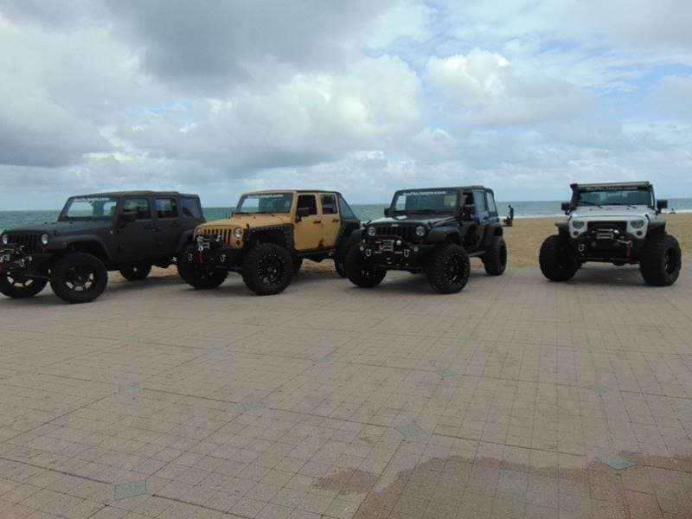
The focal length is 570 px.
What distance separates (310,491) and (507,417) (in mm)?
1667

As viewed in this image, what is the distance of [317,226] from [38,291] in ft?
17.2

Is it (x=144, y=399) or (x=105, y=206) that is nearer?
(x=144, y=399)

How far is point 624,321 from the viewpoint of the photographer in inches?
281

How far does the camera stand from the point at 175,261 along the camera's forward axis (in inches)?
442

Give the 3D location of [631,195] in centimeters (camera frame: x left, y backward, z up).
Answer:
(-559, -1113, 126)

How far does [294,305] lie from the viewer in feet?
28.9

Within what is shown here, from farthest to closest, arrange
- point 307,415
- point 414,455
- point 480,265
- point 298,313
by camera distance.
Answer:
point 480,265 → point 298,313 → point 307,415 → point 414,455

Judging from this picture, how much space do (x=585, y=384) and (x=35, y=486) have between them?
4.04m

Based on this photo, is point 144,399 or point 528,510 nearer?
point 528,510

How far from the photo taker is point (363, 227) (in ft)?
34.4

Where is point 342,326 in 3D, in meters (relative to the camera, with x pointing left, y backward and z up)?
(0.04, -7.18, -0.85)

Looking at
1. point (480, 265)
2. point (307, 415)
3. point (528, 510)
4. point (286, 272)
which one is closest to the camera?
point (528, 510)

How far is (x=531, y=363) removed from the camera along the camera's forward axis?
17.6 feet

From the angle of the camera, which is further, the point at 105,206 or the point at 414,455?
the point at 105,206

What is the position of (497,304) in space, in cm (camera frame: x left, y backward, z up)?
(-229, -861, -67)

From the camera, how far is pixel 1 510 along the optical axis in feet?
9.49

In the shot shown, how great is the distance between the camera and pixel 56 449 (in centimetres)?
361

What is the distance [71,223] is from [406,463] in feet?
28.2

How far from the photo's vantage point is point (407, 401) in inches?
173

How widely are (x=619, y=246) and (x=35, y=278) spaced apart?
9.79 meters

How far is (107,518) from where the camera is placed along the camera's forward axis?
2.82 metres

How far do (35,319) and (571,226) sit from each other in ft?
29.4
